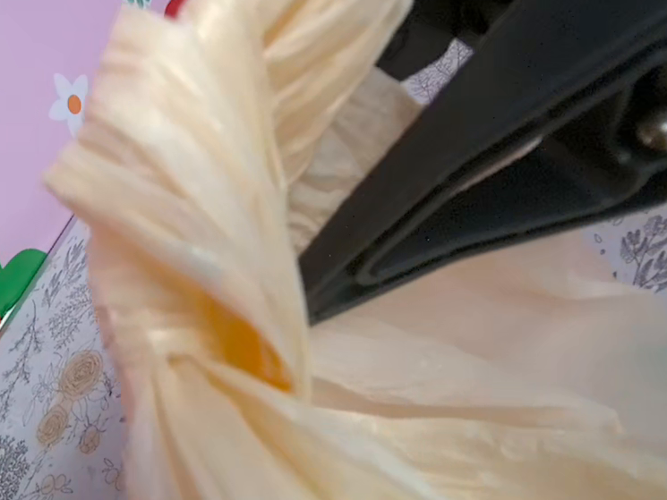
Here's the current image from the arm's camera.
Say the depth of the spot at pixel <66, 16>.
56cm
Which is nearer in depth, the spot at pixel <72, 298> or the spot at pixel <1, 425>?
the spot at pixel <1, 425>
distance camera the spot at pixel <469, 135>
9cm
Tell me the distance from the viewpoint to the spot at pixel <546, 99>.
9cm
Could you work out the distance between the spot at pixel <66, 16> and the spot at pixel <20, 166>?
15cm
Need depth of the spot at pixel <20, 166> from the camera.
52cm
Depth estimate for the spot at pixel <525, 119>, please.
9cm
